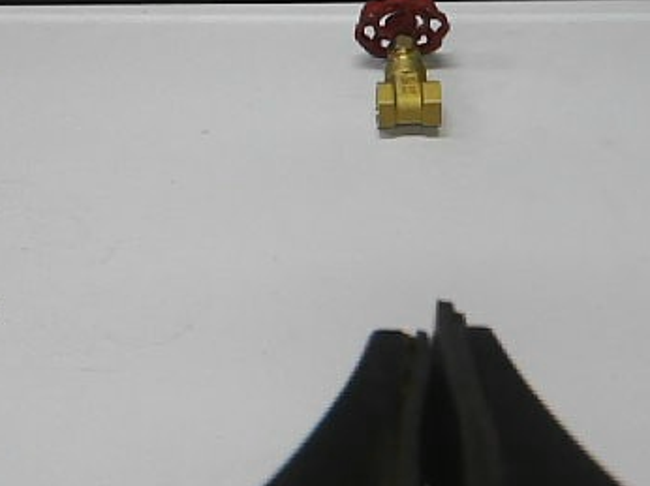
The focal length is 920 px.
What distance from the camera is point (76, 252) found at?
43.3 cm

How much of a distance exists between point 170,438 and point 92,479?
0.030 meters

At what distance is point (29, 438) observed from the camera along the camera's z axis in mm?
371

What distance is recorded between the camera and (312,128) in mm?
484

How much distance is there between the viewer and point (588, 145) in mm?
467

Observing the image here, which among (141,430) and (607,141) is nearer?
(141,430)

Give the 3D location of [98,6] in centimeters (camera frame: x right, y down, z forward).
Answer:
(-13.4, -14.2, 56.3)

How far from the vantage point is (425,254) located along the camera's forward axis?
42.3 cm

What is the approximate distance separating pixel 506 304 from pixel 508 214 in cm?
5.5

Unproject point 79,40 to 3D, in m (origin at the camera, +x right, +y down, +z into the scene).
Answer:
(-0.139, -0.116, 0.540)

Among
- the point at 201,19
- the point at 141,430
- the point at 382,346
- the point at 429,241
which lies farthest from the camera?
the point at 201,19

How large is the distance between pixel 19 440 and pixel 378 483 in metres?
0.315

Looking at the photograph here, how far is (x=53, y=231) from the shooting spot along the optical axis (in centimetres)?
44.1

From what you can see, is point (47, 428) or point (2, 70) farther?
point (2, 70)

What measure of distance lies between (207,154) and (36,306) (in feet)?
0.367

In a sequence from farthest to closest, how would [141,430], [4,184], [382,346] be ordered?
[4,184] → [141,430] → [382,346]

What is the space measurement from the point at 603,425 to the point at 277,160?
0.207 meters

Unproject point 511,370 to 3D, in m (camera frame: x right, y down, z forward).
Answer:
(0.022, 0.015, 0.109)

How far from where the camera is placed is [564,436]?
0.299 feet

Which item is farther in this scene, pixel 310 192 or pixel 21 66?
pixel 21 66

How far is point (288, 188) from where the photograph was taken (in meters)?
0.454

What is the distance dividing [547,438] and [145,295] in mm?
338

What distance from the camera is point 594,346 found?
38.4 cm
